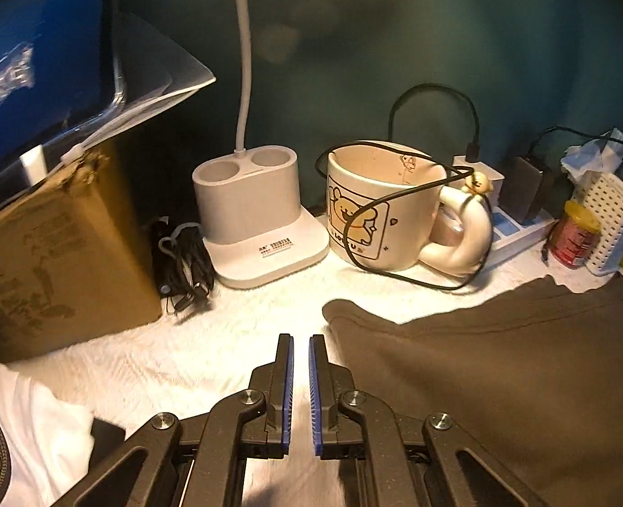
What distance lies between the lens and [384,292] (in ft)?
0.69

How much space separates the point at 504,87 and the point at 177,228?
1.060ft

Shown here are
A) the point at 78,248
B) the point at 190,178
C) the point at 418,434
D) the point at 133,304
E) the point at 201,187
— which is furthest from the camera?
the point at 190,178

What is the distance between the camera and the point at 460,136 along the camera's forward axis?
8.59 inches

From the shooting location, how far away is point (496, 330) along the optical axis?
0.16 metres

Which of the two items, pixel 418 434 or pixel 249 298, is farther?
pixel 249 298

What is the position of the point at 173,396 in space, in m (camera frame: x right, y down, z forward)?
(-0.085, 0.087, 0.140)

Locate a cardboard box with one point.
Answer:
(41, 263)

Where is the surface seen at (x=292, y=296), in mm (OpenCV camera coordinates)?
(-14, 32, 205)

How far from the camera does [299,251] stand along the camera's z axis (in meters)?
0.23

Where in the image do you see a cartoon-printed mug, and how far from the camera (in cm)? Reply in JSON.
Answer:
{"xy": [376, 218], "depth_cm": 19.4}

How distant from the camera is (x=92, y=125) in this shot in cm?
10.0

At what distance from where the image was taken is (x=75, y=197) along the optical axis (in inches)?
3.93

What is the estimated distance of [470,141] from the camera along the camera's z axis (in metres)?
0.22

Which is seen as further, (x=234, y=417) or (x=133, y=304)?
(x=133, y=304)

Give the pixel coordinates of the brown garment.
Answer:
(507,358)

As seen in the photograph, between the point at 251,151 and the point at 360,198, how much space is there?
0.11 meters

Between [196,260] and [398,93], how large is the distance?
0.22 meters

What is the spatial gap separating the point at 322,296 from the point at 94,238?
0.16m

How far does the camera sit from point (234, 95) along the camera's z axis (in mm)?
189
